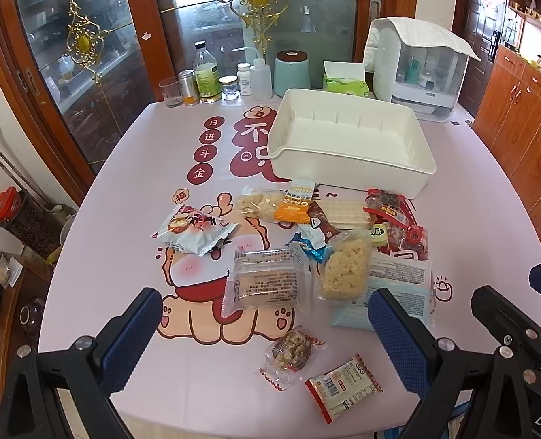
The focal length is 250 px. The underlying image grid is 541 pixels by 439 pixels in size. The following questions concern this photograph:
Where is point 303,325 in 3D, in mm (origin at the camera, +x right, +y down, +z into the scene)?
(45, 141, 309)

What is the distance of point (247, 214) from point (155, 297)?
311 millimetres

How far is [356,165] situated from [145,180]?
0.428 meters

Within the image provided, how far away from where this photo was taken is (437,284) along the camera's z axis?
0.324 metres

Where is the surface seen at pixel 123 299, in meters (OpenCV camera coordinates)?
(-0.235, 0.129, 0.334)

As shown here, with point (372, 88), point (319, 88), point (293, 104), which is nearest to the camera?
point (293, 104)

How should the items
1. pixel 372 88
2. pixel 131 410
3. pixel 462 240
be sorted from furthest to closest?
pixel 372 88
pixel 462 240
pixel 131 410

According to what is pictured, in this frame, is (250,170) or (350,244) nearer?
(350,244)

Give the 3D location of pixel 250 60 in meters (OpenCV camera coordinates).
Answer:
(-0.058, -0.493, 0.655)

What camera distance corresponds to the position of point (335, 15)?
1.740ft

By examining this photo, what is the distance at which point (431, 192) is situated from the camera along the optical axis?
43.4cm

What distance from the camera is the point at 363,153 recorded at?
50.0cm

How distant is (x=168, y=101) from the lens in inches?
26.45

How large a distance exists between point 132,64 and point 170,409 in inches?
37.70

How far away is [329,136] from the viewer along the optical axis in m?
0.542

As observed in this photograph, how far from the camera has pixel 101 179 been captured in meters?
0.510

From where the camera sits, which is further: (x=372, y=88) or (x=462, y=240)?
(x=372, y=88)

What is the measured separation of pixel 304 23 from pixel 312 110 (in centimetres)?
31.0

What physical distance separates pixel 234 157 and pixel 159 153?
0.631 feet

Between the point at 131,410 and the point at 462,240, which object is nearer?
the point at 131,410

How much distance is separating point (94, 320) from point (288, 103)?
1.954 feet

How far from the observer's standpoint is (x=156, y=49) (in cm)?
57.5

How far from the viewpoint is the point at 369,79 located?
0.663m
